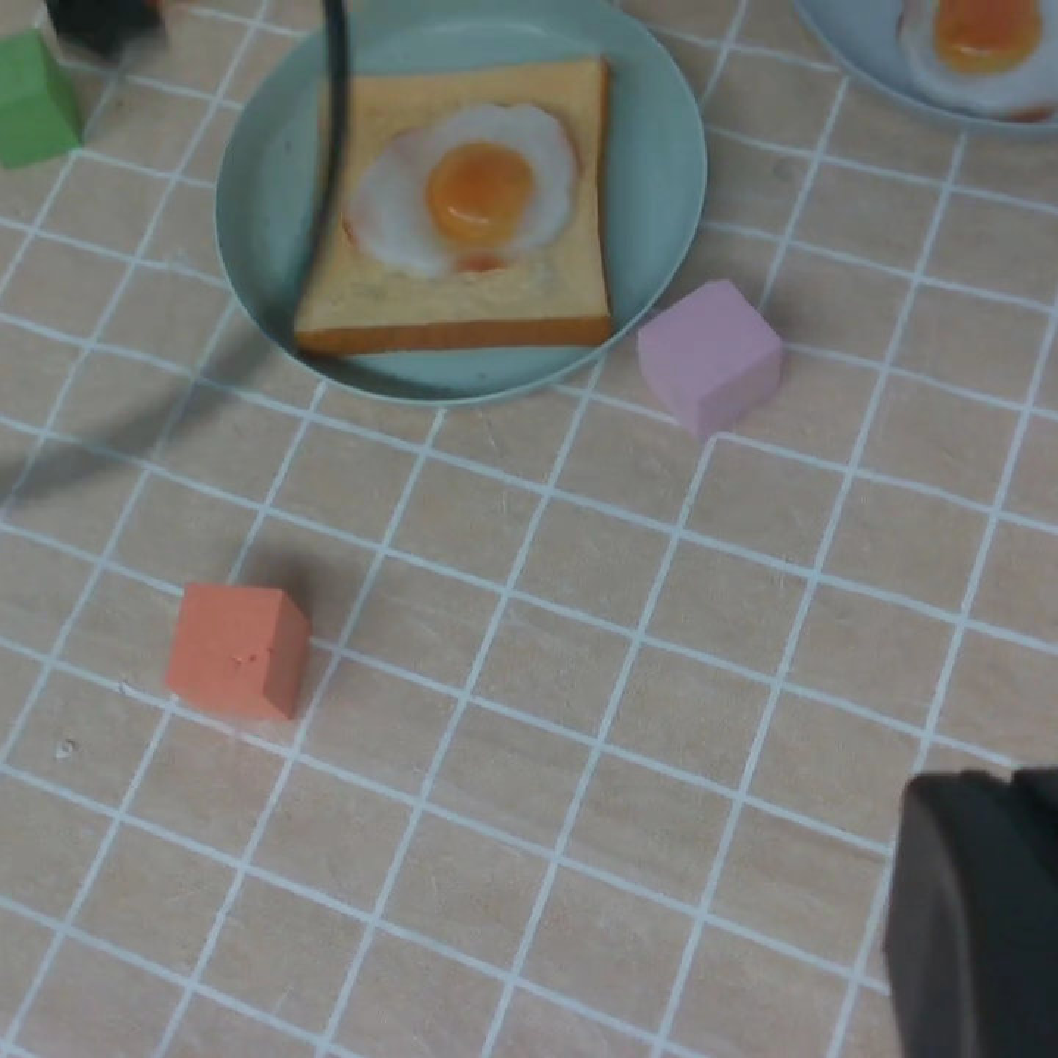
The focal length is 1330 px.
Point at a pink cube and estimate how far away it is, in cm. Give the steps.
Location: (711, 350)
Edges: (659, 397), (763, 319)
Span in the image = sqrt((763 - 659)**2 + (397 - 319)**2) = 130 px
True span ~ 4.3 cm
Depth = focal length * true span / span in the image = 1330 * 4.3 / 130 = 44.0 cm
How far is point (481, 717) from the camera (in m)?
0.449
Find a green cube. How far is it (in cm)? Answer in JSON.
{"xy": [19, 93], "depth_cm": 52.5}
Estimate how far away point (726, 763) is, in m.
0.431
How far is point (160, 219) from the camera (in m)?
0.537
